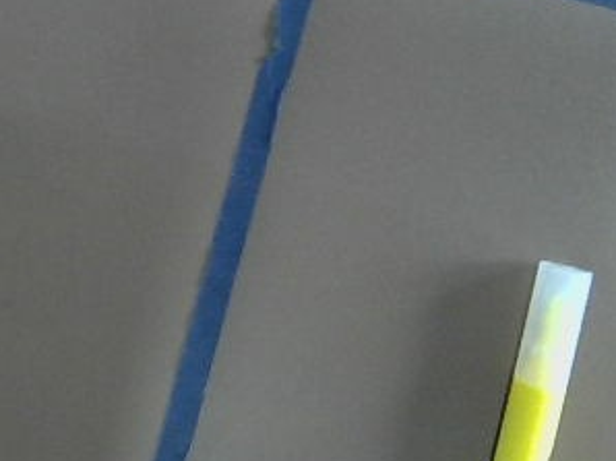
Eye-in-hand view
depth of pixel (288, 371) about 30 cm
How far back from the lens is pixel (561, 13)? about 29 cm
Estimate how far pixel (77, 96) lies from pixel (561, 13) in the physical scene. about 15 cm
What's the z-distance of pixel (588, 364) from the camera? about 30 cm
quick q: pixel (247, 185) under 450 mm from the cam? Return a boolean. true
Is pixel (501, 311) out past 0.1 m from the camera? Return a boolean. true
